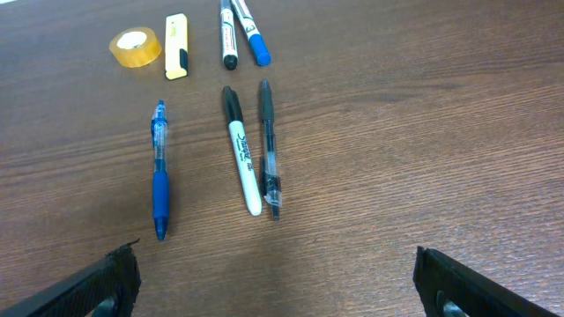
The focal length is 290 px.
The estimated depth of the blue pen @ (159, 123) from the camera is 26 cm.
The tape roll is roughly 5 cm across.
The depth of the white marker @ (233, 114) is 26 cm.
